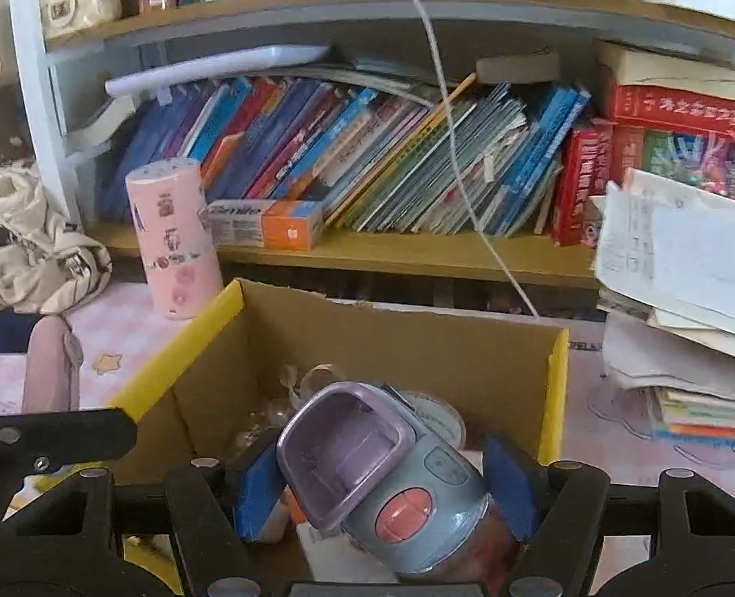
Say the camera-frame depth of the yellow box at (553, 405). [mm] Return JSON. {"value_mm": 254}
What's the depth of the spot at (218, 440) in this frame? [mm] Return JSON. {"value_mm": 363}
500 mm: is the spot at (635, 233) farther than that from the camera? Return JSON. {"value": false}
